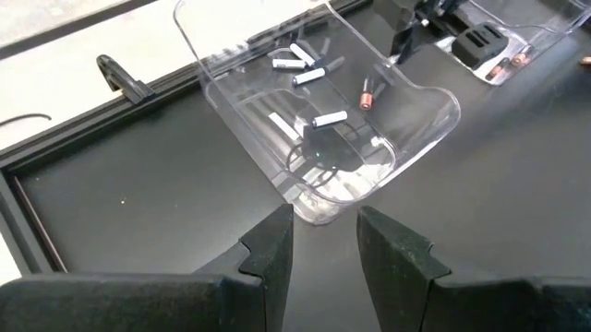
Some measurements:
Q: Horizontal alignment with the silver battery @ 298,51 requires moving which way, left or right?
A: left
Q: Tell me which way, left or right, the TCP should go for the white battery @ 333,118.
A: right
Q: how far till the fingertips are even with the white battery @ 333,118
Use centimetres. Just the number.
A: 27.7
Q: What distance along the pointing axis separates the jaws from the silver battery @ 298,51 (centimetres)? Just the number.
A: 34.6
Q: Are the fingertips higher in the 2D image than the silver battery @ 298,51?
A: no
